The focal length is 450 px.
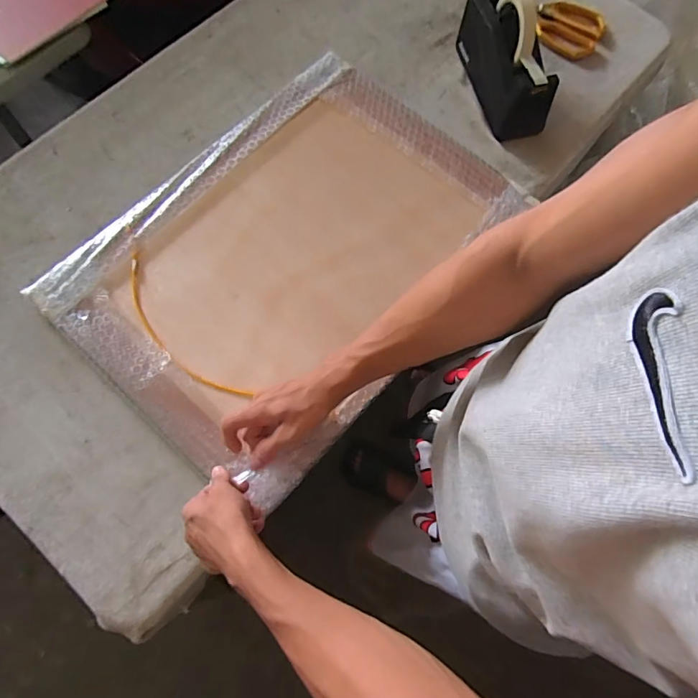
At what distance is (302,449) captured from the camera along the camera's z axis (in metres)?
0.518

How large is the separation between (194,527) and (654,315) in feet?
1.327

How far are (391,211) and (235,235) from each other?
8.53 inches

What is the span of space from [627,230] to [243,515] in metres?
0.371

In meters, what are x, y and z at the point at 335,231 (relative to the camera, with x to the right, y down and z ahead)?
(-0.018, -0.160, 0.618)

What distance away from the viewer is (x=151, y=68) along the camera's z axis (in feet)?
2.353

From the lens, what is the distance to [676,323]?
0.591 ft

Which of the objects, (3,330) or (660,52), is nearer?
(3,330)

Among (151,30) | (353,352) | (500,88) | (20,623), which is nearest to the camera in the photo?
(353,352)

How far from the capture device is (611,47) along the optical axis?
2.514 ft

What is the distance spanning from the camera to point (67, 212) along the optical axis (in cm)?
63.9

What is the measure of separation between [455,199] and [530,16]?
264mm

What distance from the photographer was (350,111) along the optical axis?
68.4cm

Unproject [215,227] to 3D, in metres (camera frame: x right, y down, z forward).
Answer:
(-0.180, -0.163, 0.610)

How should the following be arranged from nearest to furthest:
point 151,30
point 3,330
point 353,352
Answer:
point 353,352 → point 3,330 → point 151,30

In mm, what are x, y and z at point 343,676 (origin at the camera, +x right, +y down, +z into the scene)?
(-4, 221, 305)

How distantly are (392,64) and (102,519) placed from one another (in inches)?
30.76

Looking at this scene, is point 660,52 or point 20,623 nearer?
point 660,52

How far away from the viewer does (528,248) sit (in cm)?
31.6

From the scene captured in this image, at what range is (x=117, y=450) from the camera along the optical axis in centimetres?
53.9

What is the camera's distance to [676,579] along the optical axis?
0.543 ft

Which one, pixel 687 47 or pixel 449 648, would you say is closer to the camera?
pixel 687 47

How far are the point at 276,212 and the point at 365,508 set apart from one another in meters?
0.846
